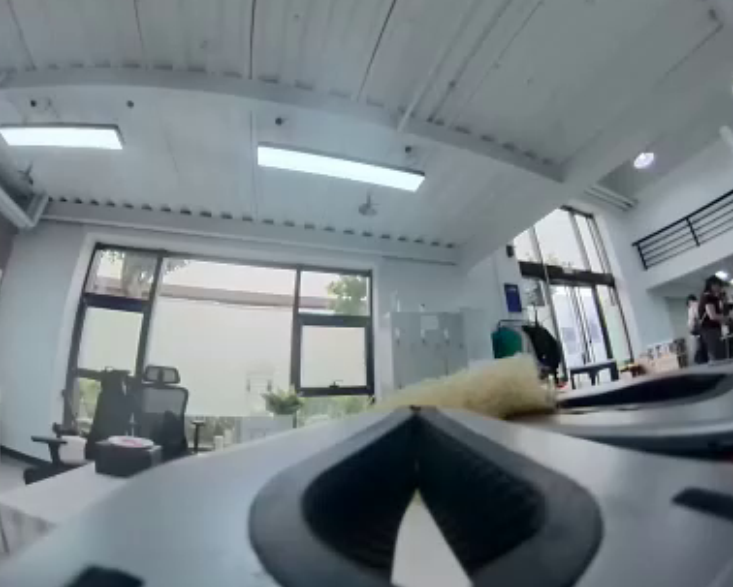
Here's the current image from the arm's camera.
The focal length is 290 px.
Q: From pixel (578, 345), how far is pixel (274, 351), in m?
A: Straight line: 5.175m.
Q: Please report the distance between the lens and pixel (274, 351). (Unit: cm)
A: Approximately 336.6cm.
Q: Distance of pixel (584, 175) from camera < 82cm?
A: nope
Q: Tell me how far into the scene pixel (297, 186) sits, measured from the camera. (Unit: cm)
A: 270.4cm from the camera.
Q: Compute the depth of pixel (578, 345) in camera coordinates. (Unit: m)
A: That's 4.605m.
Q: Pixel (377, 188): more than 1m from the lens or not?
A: yep
